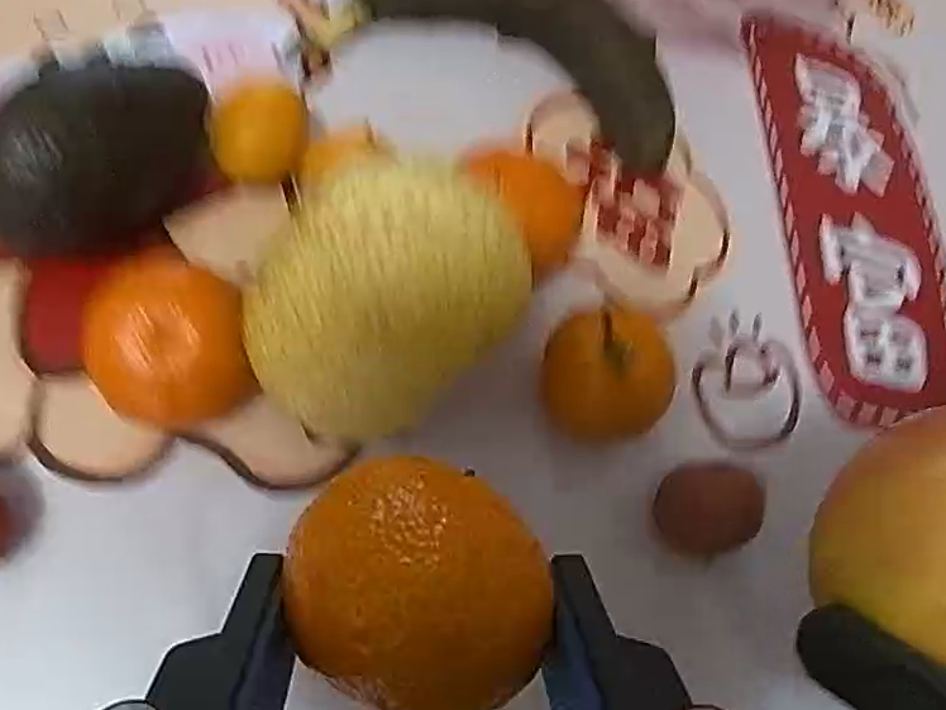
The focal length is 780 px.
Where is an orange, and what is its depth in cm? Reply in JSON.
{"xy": [412, 577], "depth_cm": 9.7}
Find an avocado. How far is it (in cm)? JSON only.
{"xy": [96, 149], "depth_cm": 19.3}
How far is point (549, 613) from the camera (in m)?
0.107
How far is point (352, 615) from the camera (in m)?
0.096
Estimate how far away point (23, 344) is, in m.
0.213
